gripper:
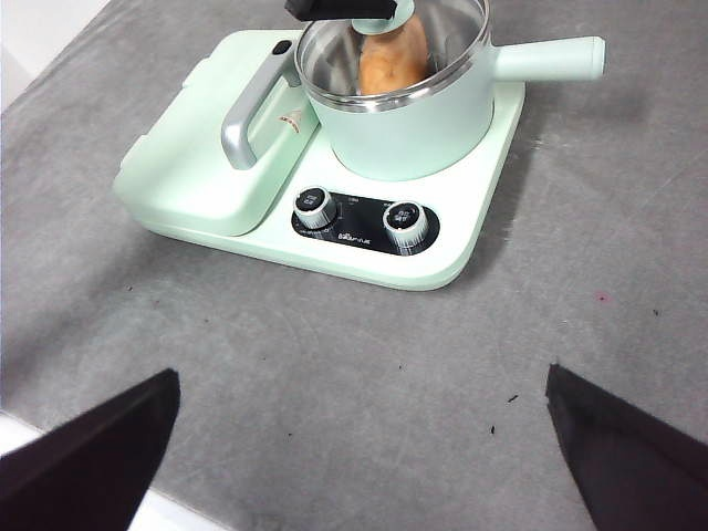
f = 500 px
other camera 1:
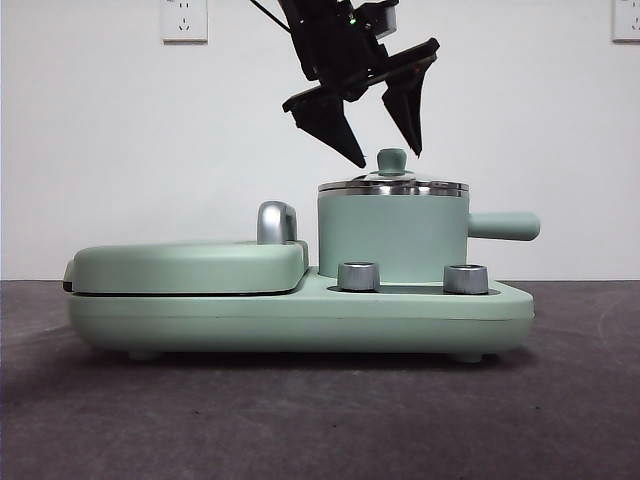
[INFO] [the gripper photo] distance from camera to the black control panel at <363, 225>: 41.6 cm
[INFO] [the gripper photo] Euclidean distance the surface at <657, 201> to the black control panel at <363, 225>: 24.6 cm
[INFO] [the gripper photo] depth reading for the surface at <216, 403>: 42.7 cm
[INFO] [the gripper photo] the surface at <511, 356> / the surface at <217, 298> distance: 28.0 cm
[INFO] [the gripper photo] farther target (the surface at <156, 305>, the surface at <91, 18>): The surface at <91, 18>
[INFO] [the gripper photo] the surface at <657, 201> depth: 41.9 cm
